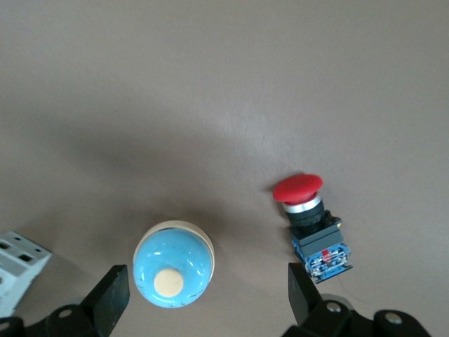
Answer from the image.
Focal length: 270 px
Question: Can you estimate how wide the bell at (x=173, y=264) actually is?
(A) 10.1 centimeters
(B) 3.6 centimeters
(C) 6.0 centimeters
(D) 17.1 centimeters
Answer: C

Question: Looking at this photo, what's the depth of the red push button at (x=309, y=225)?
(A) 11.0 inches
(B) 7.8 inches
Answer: B

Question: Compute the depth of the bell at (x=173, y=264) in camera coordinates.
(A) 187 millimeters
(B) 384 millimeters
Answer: A

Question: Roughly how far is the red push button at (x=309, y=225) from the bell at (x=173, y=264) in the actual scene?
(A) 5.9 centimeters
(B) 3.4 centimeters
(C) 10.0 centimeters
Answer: C

